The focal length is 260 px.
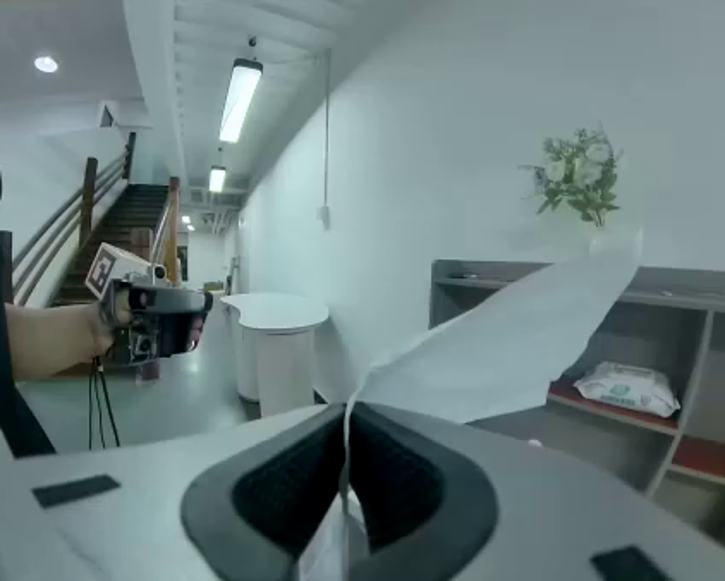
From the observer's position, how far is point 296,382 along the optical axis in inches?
45.57

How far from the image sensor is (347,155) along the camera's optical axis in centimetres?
131.0

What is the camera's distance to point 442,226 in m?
0.843

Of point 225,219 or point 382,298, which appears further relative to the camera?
point 225,219

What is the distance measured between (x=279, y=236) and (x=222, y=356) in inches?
54.69

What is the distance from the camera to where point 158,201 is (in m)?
3.598

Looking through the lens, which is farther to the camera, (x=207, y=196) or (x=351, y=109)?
(x=207, y=196)

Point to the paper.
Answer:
(521, 330)

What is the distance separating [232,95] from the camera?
4.497 ft

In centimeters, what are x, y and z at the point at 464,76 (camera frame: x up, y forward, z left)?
(70.8, 68.1, -35.7)

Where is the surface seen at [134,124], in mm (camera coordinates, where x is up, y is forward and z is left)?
(2895, 3076, 4020)

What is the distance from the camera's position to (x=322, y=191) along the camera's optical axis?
1.576 m

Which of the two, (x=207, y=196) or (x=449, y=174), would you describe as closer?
(x=449, y=174)

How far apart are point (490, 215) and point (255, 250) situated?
10.152 feet

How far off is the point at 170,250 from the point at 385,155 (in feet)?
11.034

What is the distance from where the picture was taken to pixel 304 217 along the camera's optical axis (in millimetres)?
1804

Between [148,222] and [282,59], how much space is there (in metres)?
3.534

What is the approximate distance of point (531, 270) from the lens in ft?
1.987
